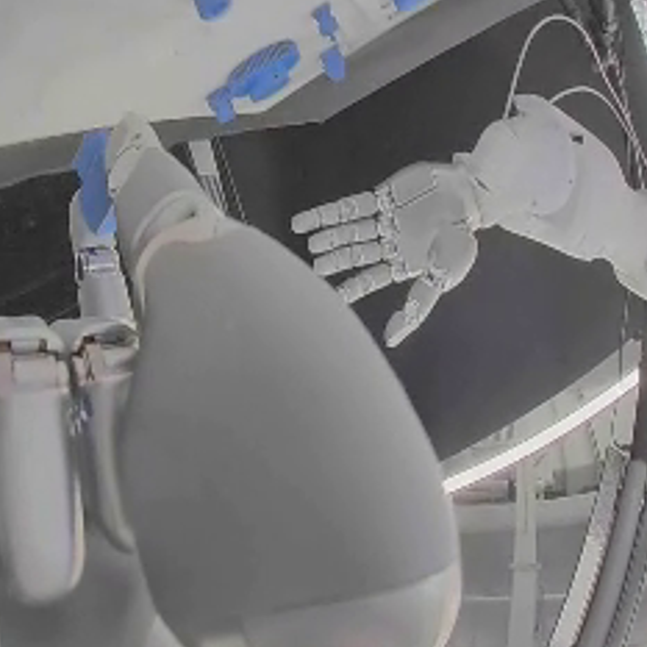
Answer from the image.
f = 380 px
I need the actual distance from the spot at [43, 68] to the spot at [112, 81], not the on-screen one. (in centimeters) roughly 5.6 centimeters
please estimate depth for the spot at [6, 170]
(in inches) It's about 7.3 inches away.
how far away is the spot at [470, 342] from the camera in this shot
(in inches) I'd say 49.2 inches.
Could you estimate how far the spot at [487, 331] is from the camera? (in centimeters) It's roughly 123.6 centimeters from the lens.
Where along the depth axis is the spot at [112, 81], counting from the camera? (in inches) Its depth is about 6.5 inches.
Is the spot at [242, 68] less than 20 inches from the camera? Yes.
